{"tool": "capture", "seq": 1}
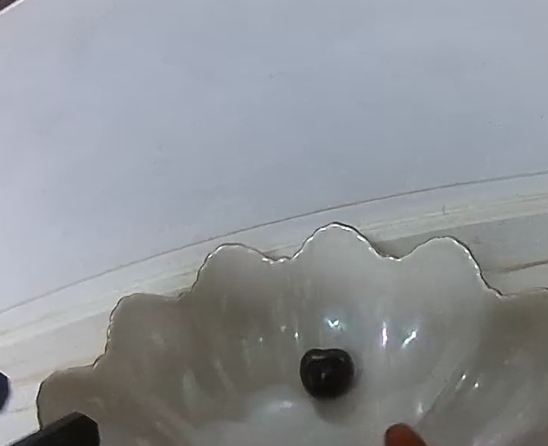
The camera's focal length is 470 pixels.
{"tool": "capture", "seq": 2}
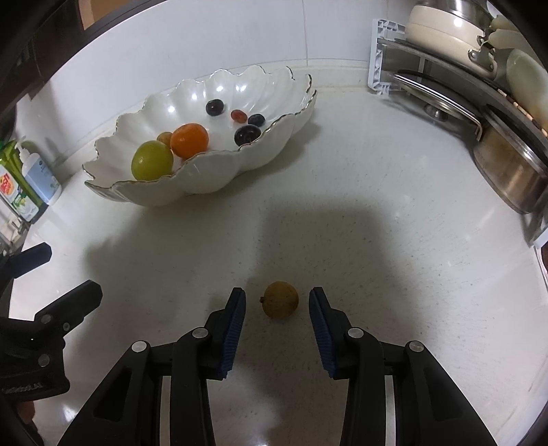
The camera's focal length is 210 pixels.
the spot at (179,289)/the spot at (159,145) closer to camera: the spot at (179,289)
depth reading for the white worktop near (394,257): 14.2 cm
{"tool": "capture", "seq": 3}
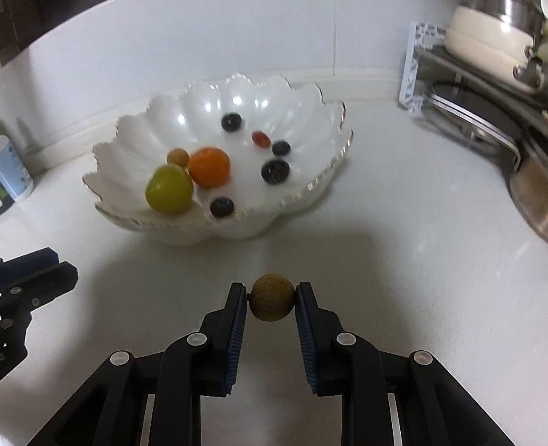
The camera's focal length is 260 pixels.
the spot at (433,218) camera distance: 23.6 cm
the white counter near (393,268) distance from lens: 20.5 cm
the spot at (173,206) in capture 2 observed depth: 19.3 cm
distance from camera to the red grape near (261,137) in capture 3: 30.5 cm
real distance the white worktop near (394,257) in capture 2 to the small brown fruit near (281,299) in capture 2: 9.2 cm
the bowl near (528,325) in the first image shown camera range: 17.9 cm
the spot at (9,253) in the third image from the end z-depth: 29.6 cm
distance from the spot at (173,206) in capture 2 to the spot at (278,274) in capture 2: 12.8 cm
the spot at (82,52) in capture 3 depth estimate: 25.3 cm
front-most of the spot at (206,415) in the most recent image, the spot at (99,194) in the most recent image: the spot at (206,415) in the most recent image
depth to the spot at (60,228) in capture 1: 28.8 cm
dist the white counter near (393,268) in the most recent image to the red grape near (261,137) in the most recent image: 21.1 cm
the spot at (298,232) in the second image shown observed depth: 16.2 cm
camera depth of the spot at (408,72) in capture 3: 32.6 cm
